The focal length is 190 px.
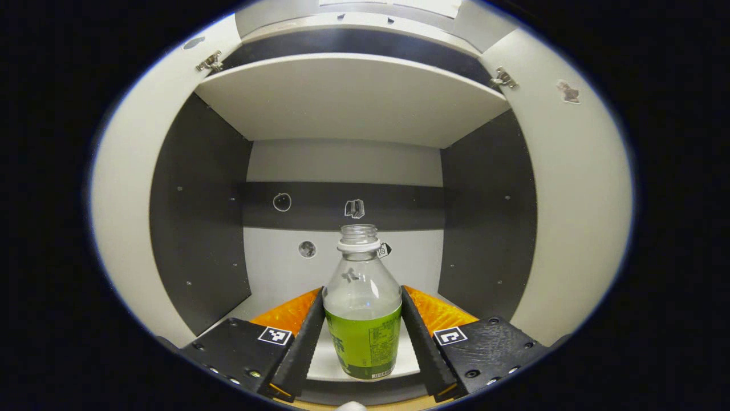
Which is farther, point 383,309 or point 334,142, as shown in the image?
point 334,142

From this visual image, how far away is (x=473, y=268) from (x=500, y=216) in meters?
0.13

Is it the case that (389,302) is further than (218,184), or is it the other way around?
(218,184)

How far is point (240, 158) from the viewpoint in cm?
30.9

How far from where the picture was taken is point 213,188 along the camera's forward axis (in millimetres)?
227

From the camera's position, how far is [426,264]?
0.41 meters

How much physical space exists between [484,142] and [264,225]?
482 mm

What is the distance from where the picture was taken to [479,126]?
0.28 m

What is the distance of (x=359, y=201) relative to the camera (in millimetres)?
390

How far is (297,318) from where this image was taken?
90mm

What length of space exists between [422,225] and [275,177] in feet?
1.15

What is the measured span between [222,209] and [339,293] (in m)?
0.30

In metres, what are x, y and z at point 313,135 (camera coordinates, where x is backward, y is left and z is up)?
(-0.347, 0.115, 0.176)

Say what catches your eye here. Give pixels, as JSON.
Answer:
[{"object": "clear bottle", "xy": [363, 319]}]

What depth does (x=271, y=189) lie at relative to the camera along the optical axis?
1.168ft

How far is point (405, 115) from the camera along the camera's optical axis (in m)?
0.27

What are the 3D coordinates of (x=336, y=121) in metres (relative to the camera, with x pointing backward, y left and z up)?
(-0.299, 0.060, 0.180)

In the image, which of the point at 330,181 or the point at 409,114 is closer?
the point at 409,114
